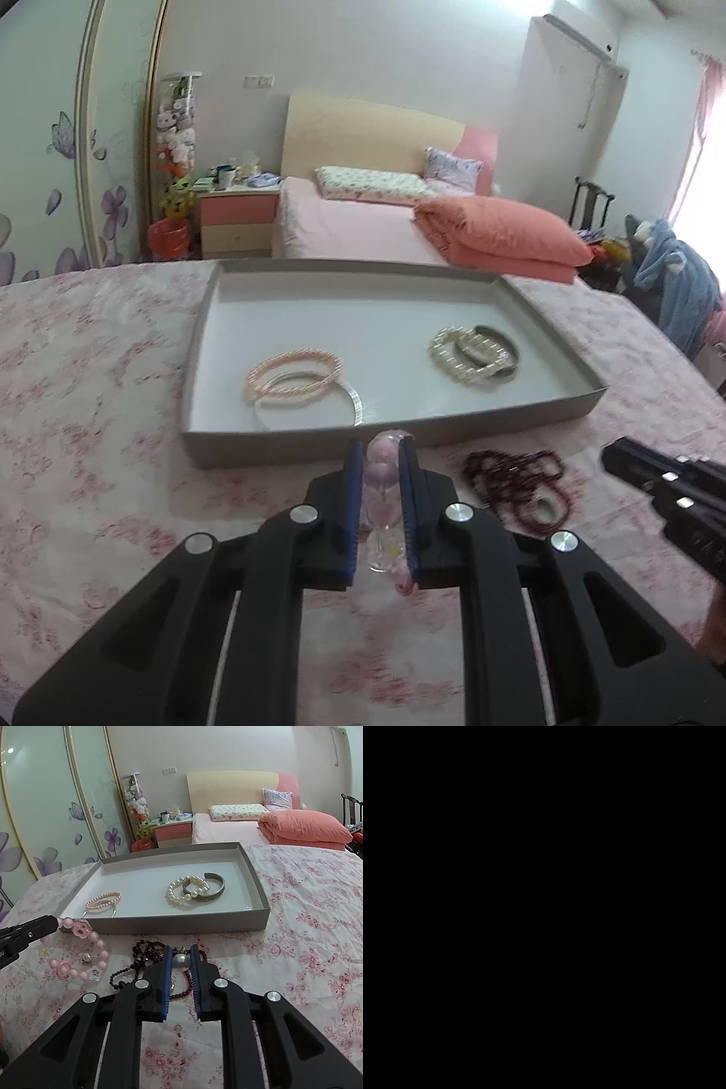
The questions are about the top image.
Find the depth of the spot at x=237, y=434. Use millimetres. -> Approximately 164 mm.
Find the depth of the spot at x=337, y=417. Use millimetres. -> Approximately 226 mm.
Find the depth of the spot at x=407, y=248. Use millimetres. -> Approximately 1294 mm.
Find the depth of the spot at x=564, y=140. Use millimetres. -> Approximately 2074 mm.
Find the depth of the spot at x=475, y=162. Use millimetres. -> Approximately 1995 mm.
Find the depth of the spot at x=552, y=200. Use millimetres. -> Approximately 2452 mm.
